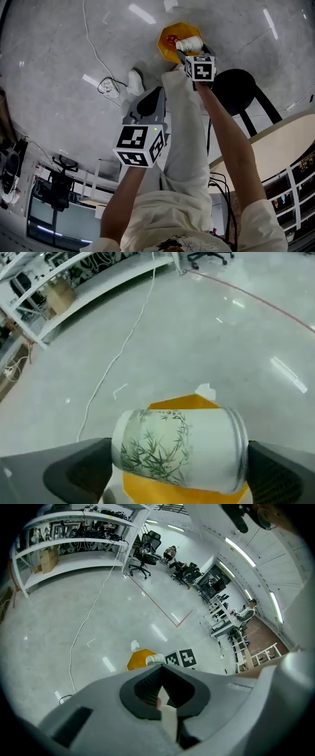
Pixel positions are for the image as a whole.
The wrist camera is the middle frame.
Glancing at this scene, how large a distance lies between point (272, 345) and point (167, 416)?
731 mm

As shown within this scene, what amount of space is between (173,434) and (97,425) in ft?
2.172

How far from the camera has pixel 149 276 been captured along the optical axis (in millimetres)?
1585

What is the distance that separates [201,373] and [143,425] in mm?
533

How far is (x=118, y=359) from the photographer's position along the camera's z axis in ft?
2.767

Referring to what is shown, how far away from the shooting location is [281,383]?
16.68 inches

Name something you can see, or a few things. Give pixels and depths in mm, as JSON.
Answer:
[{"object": "can", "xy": [175, 442], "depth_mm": 90}]

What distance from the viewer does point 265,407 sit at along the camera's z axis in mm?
409

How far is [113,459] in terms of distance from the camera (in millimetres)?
103

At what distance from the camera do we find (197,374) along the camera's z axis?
0.593 m

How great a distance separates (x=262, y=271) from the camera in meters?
0.944

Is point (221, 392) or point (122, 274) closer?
point (221, 392)

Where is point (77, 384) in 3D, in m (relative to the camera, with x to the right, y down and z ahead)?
(-0.542, 0.045, 0.867)

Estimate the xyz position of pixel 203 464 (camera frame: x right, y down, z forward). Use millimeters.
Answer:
(30, 60, 81)

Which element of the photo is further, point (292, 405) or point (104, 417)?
point (104, 417)

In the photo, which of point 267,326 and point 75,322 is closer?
point 267,326

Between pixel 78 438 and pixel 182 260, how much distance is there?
8.014 feet

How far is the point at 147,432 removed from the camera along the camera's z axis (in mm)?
99
